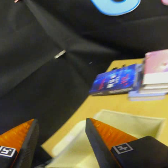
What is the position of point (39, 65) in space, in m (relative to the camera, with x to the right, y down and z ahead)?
(-0.340, -0.162, 0.836)

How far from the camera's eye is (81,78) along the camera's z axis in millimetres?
1075

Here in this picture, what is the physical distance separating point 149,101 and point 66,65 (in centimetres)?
74.7

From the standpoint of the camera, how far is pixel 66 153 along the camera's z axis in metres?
0.25

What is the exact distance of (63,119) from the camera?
3.141 ft

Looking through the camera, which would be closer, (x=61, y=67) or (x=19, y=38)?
(x=19, y=38)

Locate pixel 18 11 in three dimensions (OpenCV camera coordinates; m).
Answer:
(-0.529, -0.705, 0.694)

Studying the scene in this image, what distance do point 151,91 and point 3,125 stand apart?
3.025ft

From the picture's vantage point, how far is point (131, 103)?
1.595 feet

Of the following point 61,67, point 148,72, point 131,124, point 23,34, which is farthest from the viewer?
point 61,67

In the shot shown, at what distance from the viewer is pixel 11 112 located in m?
0.69

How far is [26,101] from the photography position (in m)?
0.77

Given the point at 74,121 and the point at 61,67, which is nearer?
the point at 74,121

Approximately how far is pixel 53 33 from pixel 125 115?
892 mm

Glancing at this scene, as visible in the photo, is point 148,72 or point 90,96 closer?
point 148,72

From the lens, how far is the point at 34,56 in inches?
31.78

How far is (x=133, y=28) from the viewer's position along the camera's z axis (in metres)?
0.58

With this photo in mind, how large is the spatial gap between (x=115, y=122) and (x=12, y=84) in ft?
2.33

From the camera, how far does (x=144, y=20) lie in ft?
1.63

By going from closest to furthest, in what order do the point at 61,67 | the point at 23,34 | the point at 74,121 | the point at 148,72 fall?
the point at 148,72
the point at 74,121
the point at 23,34
the point at 61,67

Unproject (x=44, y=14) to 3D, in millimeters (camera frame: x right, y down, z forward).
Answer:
(-310, -670, 766)

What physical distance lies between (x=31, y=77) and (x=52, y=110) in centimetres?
33.9

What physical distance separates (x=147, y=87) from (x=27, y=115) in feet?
2.61
